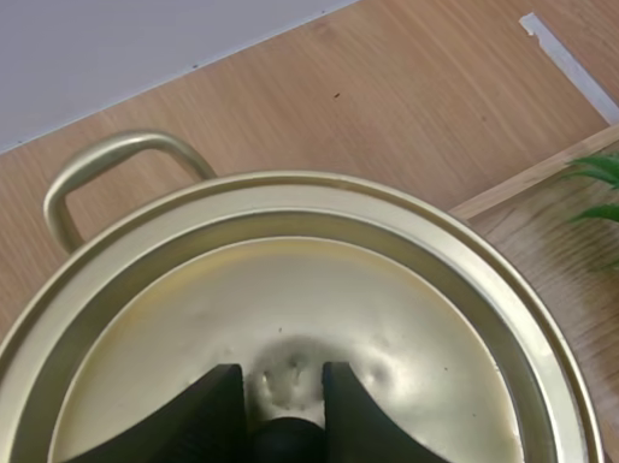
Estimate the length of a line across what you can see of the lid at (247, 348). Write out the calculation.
True span ~ 16.8 cm
Endpoints: (18, 321), (584, 389)
Span in the image = sqrt((584 - 18)**2 + (389 - 321)**2) = 570 px
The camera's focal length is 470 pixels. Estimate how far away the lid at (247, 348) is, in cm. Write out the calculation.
Distance = focal length * true span / span in the image = 470 * 16.8 / 570 = 13.9 cm
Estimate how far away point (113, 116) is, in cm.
25.0
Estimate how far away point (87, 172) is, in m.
0.140
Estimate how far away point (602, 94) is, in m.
0.263
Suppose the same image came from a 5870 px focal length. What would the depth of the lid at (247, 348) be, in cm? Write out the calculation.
Distance = focal length * true span / span in the image = 5870 * 16.8 / 570 = 173.0 cm
